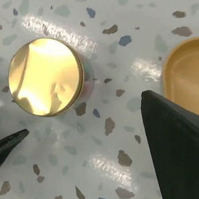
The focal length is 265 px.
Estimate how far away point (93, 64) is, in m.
0.328
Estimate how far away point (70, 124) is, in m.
0.328
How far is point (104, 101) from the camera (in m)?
0.319
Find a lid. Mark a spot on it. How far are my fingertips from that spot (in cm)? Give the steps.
Where the fingertips would meet: at (67, 96), depth ≈ 14.9 cm
Lid: at (45, 76), depth ≈ 27.1 cm
Forward = object depth - fingertip depth = 27.1 - 14.9 = 12.2 cm
Right of the fingertips ≈ -2.3 cm
Down from the fingertips ≈ -0.7 cm
Straight-line distance = √(forward² + right² + down²) = √(12.2² + (-2.3)² + (-0.7)²) = 12.4 cm
